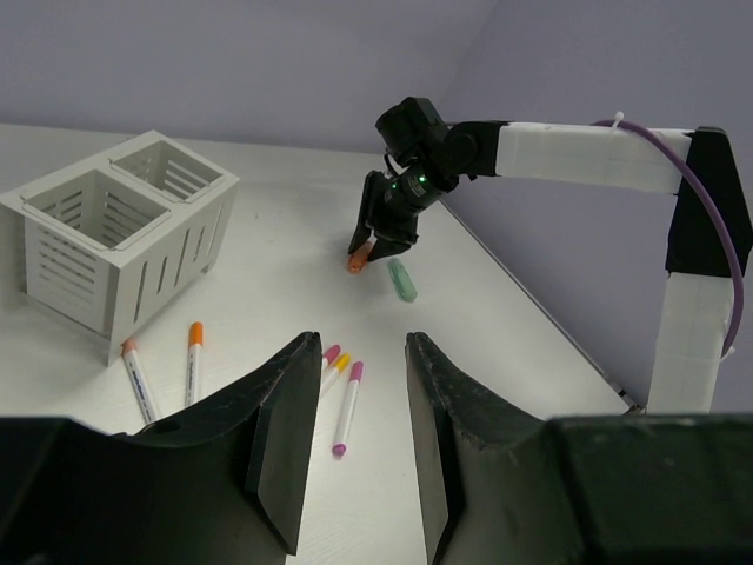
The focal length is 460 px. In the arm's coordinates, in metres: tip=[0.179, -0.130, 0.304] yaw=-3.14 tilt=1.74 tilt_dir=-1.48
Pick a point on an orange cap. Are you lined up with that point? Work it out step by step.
Orange cap: pixel (197, 328)
Spot straight below the gripper: below the image
Error right in the image: about -0.068 m
Error up in the image: about 0.237 m
Image right, in the arm's axes = (cos(yaw), sin(yaw)) = (cos(-3.14), sin(-3.14)) = (-1.000, -0.002)
Image up, in the arm's axes = (-sin(yaw), cos(yaw)) = (0.002, -1.000)
Move = error right * image right + error up * image up = -0.068 * (-1.000, -0.002) + 0.237 * (0.002, -1.000) = (0.068, -0.237) m
New position = tip + move = (0.179, -0.130) + (0.068, -0.237) = (0.247, -0.367) m
Length of the move = sqrt(0.068^2 + (-0.237)^2) = 0.247 m
Lined up (within 0.02 m)? 0.247 >= 0.02, so no
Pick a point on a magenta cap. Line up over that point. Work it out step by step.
Magenta cap: pixel (357, 371)
Spot straight below the gripper: below the image
Error right in the image: about 0.116 m
Error up in the image: about 0.247 m
Image right, in the arm's axes = (cos(yaw), sin(yaw)) = (cos(-3.14), sin(-3.14)) = (-1.000, -0.002)
Image up, in the arm's axes = (-sin(yaw), cos(yaw)) = (0.002, -1.000)
Move = error right * image right + error up * image up = 0.116 * (-1.000, -0.002) + 0.247 * (0.002, -1.000) = (-0.116, -0.247) m
New position = tip + move = (0.179, -0.130) + (-0.116, -0.247) = (0.063, -0.377) m
Length of the move = sqrt((-0.116)^2 + (-0.247)^2) = 0.273 m
Lined up to begin with (within 0.02 m)? 0.273 >= 0.02, so no
